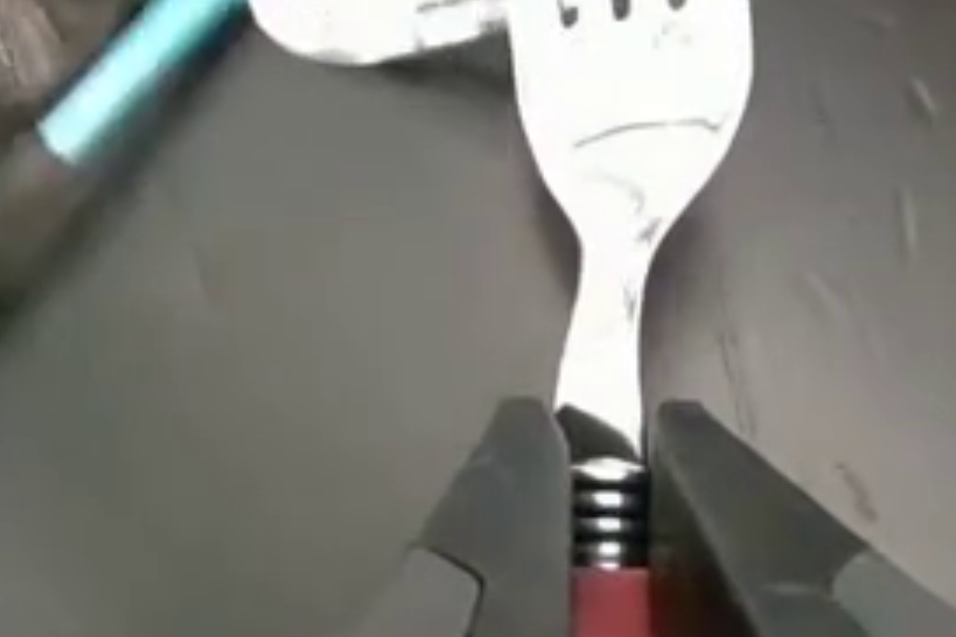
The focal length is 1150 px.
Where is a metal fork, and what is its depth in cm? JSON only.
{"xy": [635, 61], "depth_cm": 12.8}
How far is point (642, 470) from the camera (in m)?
0.094
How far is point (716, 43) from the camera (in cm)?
12.6
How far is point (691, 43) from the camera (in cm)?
12.7
